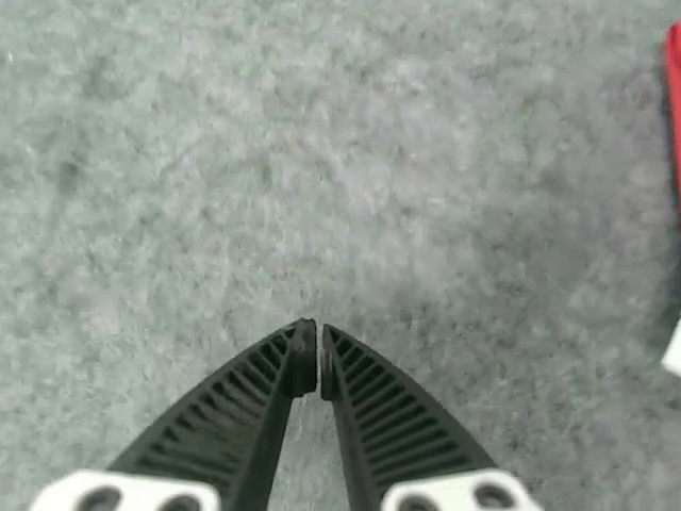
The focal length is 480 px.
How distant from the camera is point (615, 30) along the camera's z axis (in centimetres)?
19.9

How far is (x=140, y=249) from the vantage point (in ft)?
0.517

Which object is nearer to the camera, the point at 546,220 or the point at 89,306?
the point at 89,306

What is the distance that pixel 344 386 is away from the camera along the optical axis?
0.348 ft

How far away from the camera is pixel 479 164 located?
17.7cm

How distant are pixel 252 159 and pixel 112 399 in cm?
8.9

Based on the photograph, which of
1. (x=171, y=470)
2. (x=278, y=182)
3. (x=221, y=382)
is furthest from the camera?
(x=278, y=182)

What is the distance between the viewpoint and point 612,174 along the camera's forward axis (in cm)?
18.0

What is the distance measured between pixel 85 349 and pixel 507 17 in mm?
198

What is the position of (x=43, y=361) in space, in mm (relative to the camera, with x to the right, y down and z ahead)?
(-93, 32, 146)

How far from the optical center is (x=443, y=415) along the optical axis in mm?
95

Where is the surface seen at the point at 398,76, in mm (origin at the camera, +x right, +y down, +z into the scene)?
(18, -69, 184)

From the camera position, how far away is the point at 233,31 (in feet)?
0.602

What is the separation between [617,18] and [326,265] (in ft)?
0.535

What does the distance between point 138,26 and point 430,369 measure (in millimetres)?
164

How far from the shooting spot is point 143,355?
14.9 cm

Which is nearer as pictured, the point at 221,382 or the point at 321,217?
the point at 221,382

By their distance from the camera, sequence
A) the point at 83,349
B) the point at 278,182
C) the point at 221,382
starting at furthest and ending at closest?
the point at 278,182
the point at 83,349
the point at 221,382

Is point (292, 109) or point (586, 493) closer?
point (586, 493)

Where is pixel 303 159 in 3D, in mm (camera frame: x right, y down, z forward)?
(-17, -35, 172)

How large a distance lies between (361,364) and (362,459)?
0.031 m

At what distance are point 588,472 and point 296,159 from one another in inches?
5.52

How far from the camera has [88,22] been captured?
179mm
